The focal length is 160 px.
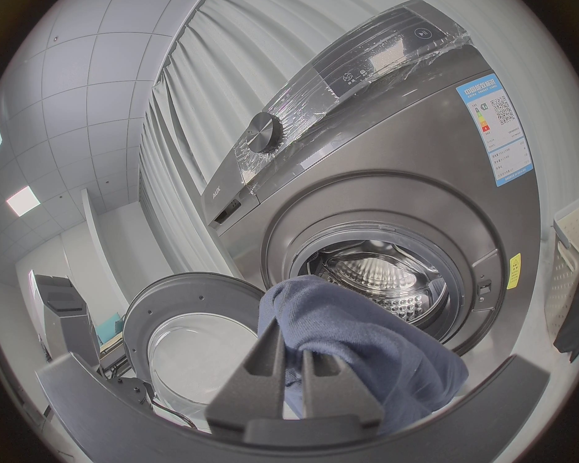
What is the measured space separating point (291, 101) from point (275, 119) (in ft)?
0.11

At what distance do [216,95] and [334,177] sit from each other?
125.5 cm

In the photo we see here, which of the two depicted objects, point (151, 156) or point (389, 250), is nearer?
point (389, 250)

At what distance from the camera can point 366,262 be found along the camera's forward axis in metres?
0.53

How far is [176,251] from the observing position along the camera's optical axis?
6.882 ft

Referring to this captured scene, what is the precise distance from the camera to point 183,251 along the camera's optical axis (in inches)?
75.51

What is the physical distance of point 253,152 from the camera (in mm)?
236

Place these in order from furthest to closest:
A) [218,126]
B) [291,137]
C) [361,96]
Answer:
[218,126] > [291,137] > [361,96]

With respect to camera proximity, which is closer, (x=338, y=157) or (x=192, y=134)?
(x=338, y=157)

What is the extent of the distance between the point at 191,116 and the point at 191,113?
0.063ft

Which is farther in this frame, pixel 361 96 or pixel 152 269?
pixel 152 269

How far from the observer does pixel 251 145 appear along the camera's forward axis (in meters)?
0.22

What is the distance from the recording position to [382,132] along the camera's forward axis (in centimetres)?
13.8

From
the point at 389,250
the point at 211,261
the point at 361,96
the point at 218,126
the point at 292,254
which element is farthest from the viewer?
the point at 211,261

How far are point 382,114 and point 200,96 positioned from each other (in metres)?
1.45

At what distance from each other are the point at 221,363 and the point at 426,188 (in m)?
0.44

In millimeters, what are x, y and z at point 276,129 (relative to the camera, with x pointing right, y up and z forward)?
(-18, 135, 189)

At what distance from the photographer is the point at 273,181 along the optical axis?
0.787ft

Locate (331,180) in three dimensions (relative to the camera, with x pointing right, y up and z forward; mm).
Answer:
(54, 64, 196)

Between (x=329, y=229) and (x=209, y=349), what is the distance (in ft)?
1.08

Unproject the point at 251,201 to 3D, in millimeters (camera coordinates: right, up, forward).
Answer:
(-69, 54, 283)

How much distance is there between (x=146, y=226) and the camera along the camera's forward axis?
3250mm

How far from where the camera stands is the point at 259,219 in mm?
294
